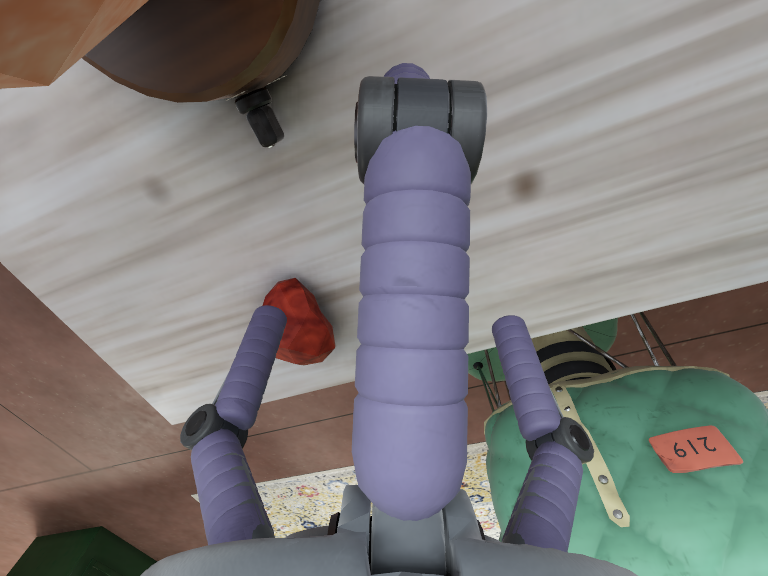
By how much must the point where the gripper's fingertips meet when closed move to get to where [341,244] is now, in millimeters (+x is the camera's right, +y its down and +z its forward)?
(-33, -22, 114)

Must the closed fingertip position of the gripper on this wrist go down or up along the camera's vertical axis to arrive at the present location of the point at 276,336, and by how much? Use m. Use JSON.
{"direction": "down", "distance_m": 0.027}

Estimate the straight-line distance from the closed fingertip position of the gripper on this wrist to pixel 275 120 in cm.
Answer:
11.4

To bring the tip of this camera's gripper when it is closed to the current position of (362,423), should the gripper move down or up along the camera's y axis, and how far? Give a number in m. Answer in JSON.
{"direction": "down", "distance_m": 0.024}

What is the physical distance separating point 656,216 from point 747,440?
319 millimetres

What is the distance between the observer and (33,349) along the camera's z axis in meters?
1.333

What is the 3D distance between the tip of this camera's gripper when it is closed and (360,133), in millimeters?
88

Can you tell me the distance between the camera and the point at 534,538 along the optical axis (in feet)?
0.267

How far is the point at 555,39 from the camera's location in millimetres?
178

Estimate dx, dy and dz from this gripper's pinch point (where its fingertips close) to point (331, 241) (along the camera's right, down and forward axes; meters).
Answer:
(-0.040, -0.024, 0.113)

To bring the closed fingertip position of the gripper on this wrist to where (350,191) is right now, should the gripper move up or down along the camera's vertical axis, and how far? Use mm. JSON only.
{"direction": "up", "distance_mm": 53}

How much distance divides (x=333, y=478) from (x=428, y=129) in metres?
1.909

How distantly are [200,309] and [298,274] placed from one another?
90mm

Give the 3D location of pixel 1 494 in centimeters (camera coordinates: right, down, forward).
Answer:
(-210.5, 113.7, 194.4)

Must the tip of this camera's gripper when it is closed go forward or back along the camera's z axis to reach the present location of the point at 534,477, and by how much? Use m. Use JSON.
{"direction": "back", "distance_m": 0.031}

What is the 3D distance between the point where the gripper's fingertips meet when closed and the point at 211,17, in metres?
0.126

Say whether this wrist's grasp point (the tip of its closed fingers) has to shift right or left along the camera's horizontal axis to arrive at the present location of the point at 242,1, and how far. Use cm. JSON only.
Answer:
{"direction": "left", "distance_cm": 6.0}

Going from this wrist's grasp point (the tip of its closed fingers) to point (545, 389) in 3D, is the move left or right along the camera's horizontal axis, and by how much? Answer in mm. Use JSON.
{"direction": "right", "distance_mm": 52}

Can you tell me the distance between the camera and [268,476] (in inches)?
67.63

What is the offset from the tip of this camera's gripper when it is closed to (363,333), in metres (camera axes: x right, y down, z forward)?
(-0.006, 0.014, -0.089)
